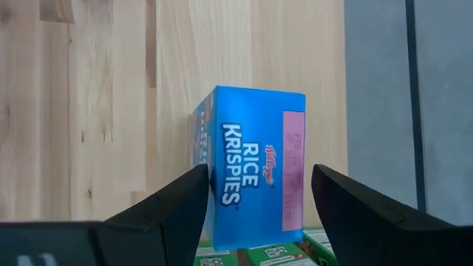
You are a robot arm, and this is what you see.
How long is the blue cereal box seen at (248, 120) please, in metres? 0.069
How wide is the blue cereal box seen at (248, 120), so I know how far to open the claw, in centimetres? 4.3
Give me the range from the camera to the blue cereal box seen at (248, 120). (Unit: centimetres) 10.5
